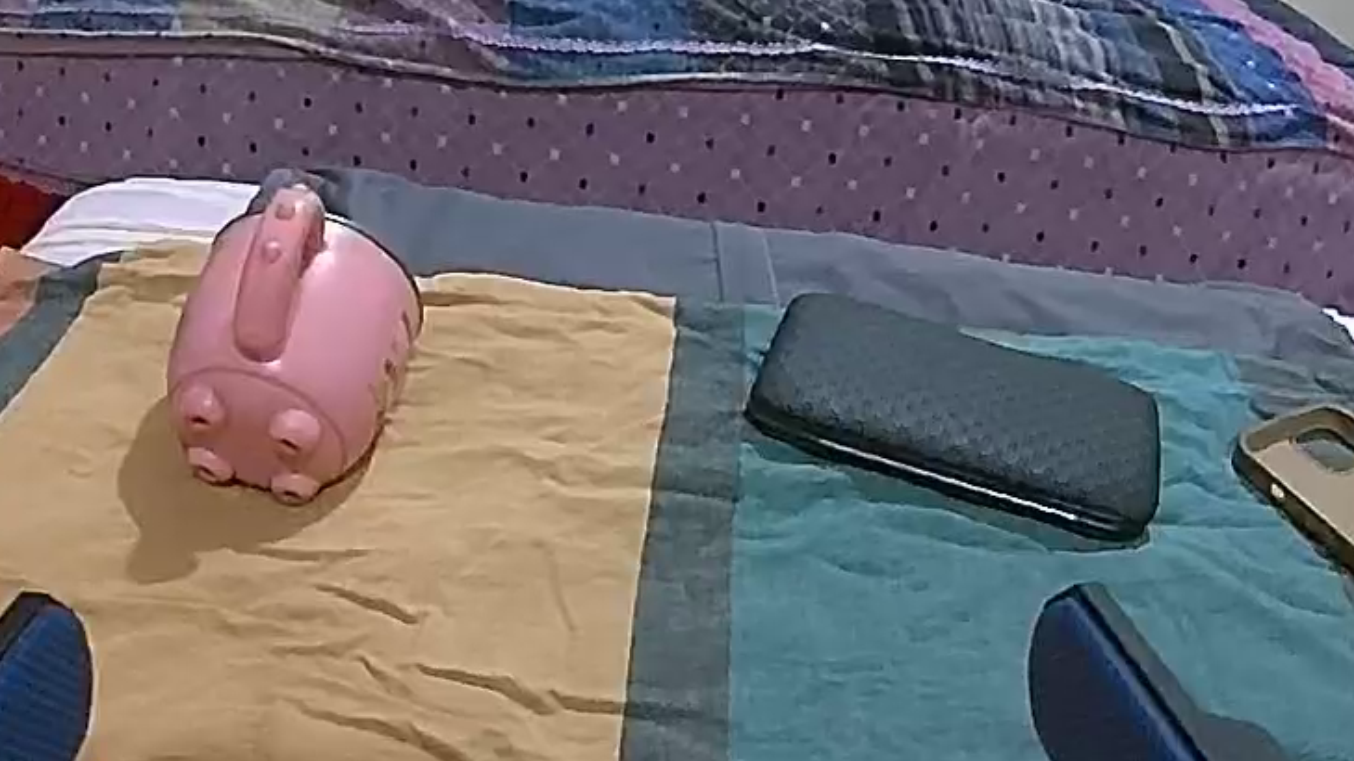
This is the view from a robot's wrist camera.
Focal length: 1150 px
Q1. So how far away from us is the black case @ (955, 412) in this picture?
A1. approximately 389 mm

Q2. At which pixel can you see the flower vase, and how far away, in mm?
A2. not in the image

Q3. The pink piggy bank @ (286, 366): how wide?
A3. approximately 72 mm

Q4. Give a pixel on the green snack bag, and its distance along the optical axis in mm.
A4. no green snack bag visible

